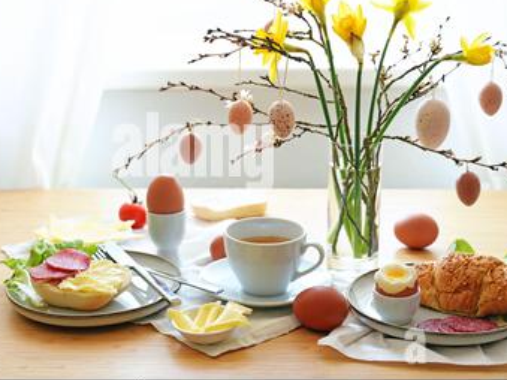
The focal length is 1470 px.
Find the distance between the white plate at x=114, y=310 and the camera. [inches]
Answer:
68.4
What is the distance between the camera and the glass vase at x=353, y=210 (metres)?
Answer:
1.825
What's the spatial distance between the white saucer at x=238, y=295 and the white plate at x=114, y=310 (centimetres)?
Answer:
15.6
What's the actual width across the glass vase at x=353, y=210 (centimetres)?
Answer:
6.1
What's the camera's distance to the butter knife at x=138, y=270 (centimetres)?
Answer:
182.6
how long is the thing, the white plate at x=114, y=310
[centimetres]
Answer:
18.4
